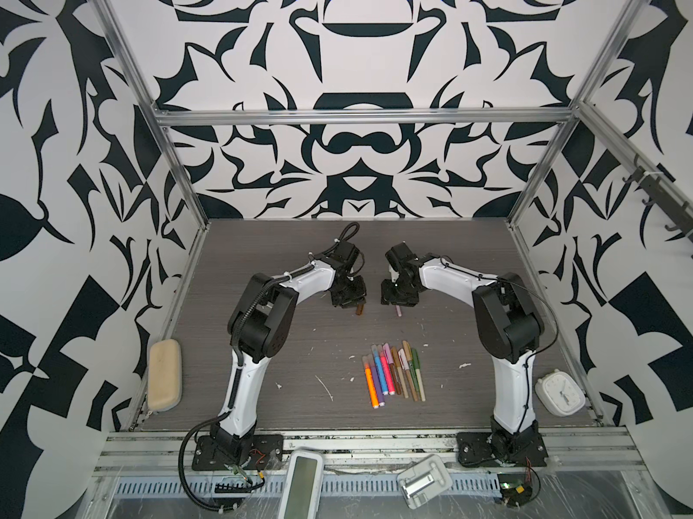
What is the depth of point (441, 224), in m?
1.242
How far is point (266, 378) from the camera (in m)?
0.640
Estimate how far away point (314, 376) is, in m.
0.867
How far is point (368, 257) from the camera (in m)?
0.884
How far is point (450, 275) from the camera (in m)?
0.659
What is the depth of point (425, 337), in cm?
94.1
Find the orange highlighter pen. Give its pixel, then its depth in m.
(370, 386), 0.841 m
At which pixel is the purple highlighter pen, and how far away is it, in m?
(377, 386), 0.840 m
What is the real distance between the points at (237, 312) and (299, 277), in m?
0.131
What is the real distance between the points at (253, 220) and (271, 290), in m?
0.718
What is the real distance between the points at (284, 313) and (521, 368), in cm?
42.8
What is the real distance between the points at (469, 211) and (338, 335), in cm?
71.0
